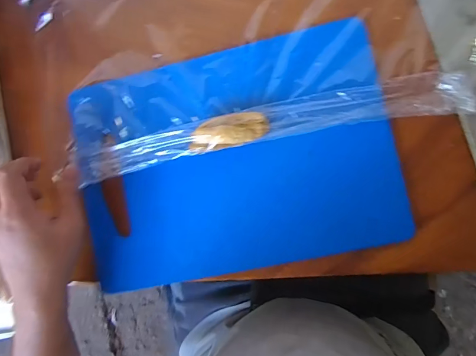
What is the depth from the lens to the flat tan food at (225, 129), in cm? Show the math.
Edge pixels: (191, 138), (269, 122)
Physical span across the view ≈ 8.3 cm
Span in the image = √((269 - 191)² + (138 - 122)²) = 80 px
Focal length ≈ 350 px
Depth = focal length · physical span / span in the image = 350 · 8.3 / 80 = 36.3 cm
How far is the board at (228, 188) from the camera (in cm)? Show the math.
Edge pixels: (83, 197), (391, 127)
Physical span across the view ≈ 33.3 cm
Span in the image = √((391 - 83)² + (197 - 127)²) = 316 px
Depth = focal length · physical span / span in the image = 350 · 33.3 / 316 = 36.9 cm
